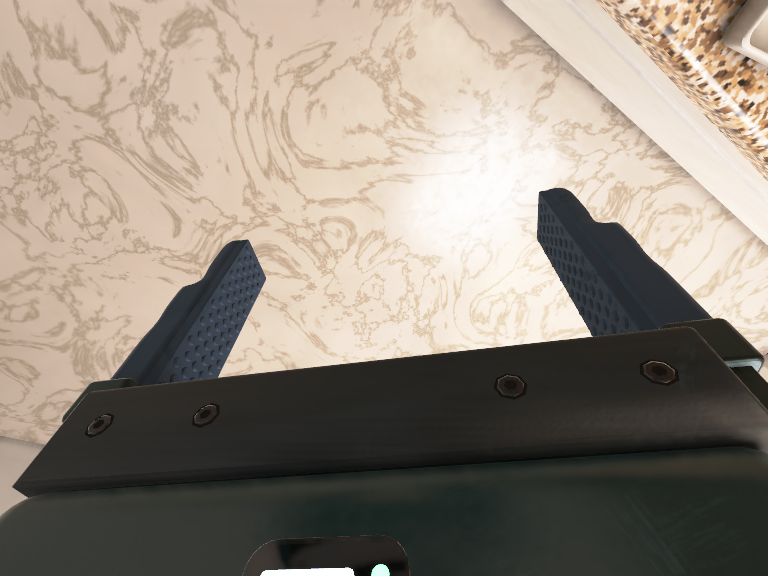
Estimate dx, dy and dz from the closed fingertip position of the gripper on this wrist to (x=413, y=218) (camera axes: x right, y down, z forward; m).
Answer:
(0.102, -0.228, 1.221)

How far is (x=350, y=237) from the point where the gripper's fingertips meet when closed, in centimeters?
127.3

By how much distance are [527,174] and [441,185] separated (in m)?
0.29

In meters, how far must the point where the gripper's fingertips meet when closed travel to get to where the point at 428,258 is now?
1.35

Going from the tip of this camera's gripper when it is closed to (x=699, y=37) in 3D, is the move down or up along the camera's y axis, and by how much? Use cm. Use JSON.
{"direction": "up", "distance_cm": 15.9}

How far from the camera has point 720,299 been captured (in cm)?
171.3

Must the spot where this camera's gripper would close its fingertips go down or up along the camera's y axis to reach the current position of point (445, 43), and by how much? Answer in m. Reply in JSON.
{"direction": "up", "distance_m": 0.640}

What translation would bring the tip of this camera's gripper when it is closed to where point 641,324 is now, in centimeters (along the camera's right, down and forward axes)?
(5.1, 2.7, -7.2)

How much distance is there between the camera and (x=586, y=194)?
135.0cm

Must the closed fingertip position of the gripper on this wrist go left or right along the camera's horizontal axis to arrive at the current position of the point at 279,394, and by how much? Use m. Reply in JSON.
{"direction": "left", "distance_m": 0.020}

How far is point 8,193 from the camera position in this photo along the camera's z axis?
48.62 inches

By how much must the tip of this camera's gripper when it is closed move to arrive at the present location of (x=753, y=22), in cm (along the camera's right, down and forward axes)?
(24.0, -15.5, 10.2)

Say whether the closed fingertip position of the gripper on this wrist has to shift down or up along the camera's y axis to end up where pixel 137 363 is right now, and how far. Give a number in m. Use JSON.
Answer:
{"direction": "down", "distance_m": 0.039}

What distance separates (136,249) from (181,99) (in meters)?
0.59

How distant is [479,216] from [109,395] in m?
1.39

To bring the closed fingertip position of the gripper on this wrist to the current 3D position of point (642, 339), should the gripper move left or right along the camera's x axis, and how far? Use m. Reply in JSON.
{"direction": "right", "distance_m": 0.038}

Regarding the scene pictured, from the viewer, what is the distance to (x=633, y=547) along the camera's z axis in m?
0.04

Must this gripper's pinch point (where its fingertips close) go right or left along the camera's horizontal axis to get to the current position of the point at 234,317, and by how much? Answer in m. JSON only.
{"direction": "left", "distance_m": 0.054}

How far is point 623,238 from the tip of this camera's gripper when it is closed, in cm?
7.8

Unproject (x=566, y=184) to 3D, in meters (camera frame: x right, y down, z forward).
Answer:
(0.625, -0.354, 1.322)
